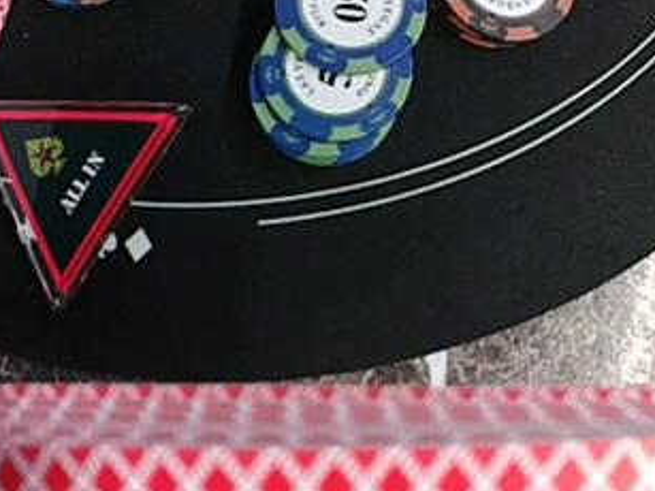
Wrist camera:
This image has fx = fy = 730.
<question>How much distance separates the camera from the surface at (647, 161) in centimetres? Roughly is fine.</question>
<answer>I'd estimate 20cm.</answer>
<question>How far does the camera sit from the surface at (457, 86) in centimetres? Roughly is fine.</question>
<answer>About 20cm from the camera.</answer>
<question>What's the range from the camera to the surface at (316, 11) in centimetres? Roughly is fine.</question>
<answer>Estimated at 18cm.</answer>
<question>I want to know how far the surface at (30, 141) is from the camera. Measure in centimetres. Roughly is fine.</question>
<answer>Depth: 20cm.</answer>
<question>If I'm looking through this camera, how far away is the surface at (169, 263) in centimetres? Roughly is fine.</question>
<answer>Its depth is about 21cm.</answer>
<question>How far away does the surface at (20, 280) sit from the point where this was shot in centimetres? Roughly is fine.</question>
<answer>That's 21cm.</answer>
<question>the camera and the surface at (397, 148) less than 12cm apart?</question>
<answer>no</answer>
